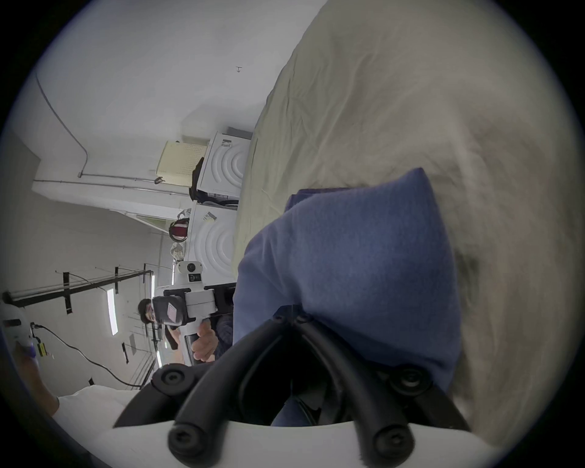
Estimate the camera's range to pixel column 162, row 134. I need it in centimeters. Its depth is about 129.1 cm.
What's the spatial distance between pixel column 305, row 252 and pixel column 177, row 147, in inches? It's about 72.1 in.
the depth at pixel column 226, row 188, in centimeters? Pixel column 226, row 188 sits about 120.9 cm away.
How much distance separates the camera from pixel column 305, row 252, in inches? 4.4 in from the camera.
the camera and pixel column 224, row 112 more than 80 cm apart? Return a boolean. True
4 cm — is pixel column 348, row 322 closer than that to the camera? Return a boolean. False
